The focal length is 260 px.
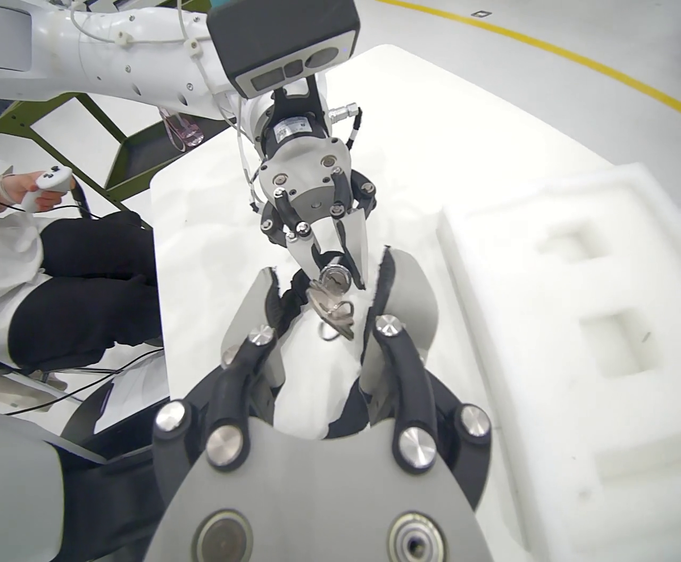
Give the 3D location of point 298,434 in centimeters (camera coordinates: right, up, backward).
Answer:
(-3.1, -15.7, -24.5)

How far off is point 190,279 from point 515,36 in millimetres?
2393

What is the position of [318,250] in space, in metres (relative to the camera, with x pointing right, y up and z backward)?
(-0.009, 0.017, -0.183)

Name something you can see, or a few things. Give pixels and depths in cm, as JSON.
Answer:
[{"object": "key", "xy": [333, 311], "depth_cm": 14.3}]

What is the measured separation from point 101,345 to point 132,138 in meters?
0.99

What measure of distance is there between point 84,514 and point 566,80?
7.893 feet

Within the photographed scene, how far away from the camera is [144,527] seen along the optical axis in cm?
44.0

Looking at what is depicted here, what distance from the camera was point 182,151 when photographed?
97.0 cm

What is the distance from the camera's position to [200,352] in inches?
12.42

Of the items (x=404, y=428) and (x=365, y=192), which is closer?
(x=404, y=428)

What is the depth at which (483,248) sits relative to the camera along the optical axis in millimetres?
235

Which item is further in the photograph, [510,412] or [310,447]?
[510,412]

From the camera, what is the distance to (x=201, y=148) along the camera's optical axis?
0.53 meters

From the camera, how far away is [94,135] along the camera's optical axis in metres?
2.15

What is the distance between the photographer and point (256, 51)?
115mm

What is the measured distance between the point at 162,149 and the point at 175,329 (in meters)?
1.00

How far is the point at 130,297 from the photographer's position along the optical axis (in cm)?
54.8

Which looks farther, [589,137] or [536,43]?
[536,43]
